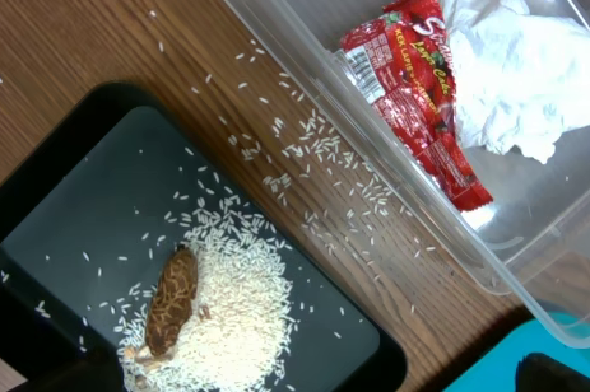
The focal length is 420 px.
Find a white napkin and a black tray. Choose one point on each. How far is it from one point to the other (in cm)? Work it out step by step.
White napkin: at (544, 80), depth ≈ 23.5 cm
Black tray: at (129, 162), depth ≈ 28.0 cm
Difference in the image plane ≈ 26.2 cm
Depth difference = 28.0 - 23.5 = 4.5 cm
Distance = √(difference in the image plane² + depth difference²) = √(26.2² + 4.5²) = 26.6 cm
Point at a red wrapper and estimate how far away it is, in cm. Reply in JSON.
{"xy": [398, 50], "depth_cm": 24.5}
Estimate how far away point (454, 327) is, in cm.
32.3
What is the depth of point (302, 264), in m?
0.30
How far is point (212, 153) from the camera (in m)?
0.29
